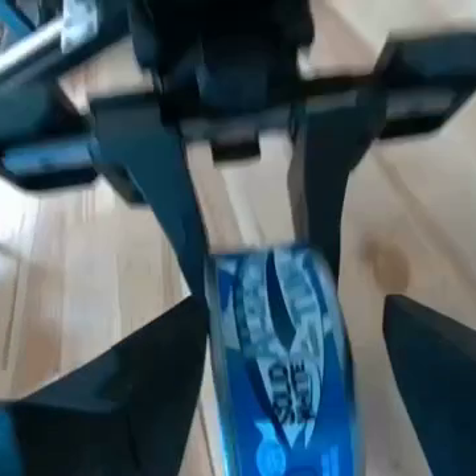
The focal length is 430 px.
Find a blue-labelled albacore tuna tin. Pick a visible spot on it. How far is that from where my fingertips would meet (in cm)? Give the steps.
Where the fingertips would meet: pixel (301, 316), depth ≈ 11.0 cm
Blue-labelled albacore tuna tin: pixel (280, 352), depth ≈ 10.2 cm
Forward = object depth - fingertip depth = 10.2 - 11.0 = -0.8 cm
Right of the fingertips ≈ -0.6 cm
Down from the fingertips ≈ 0.7 cm
Straight-line distance = sqrt(forward^2 + right^2 + down^2) = sqrt((-0.8)^2 + (-0.6)^2 + 0.7^2) = 1.2 cm
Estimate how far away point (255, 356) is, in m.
0.101
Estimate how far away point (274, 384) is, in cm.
9.9
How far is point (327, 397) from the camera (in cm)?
9.9
